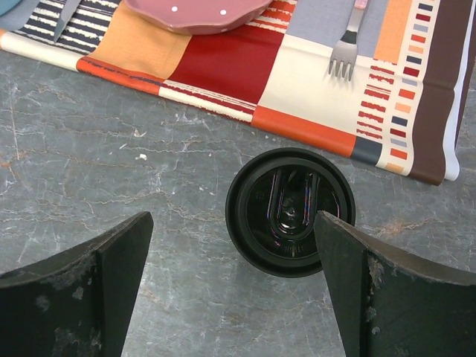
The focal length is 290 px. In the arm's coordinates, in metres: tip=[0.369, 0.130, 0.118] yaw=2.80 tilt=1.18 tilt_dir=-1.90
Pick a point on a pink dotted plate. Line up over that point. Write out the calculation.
Pink dotted plate: pixel (182, 16)
Spot straight below the gripper: (236, 232)
Gap right in the image ≈ -0.055 m
Gap up in the image ≈ 0.228 m
Image right, in the arm's axes = (cos(yaw), sin(yaw)) = (cos(2.80), sin(2.80)) = (-0.942, 0.335)
Image up, in the arm's axes = (-sin(yaw), cos(yaw)) = (-0.335, -0.942)
Move = gap right × image right + gap up × image up = -0.055 × (-0.942, 0.335) + 0.228 × (-0.335, -0.942) = (-0.025, -0.233) m
New position = tip + move = (0.369, 0.130) + (-0.025, -0.233) = (0.344, -0.103) m
Length of the move = √((-0.025)² + (-0.233)²) = 0.234 m
Lined up before the move (within 0.02 m)? 0.234 ≥ 0.02, so no
